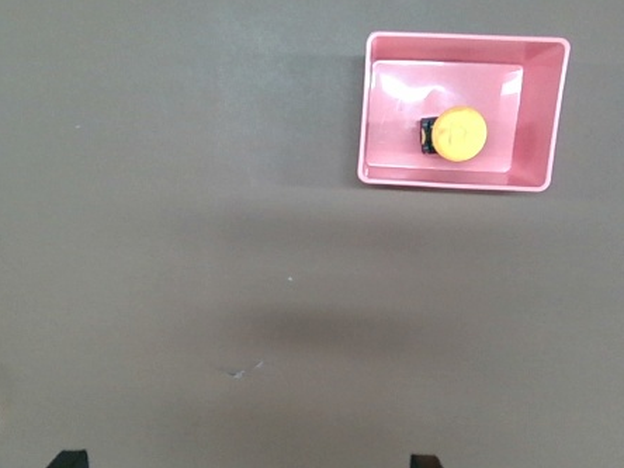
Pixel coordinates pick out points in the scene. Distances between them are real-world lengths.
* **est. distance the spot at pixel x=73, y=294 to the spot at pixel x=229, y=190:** 7.4 inches.
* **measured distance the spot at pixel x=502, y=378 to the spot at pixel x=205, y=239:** 12.3 inches.
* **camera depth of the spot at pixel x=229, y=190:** 19.6 inches.
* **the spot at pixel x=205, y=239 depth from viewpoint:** 19.9 inches.
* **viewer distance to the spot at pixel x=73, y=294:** 20.5 inches.
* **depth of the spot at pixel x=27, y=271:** 20.4 inches.
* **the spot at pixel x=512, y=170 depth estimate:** 18.9 inches.
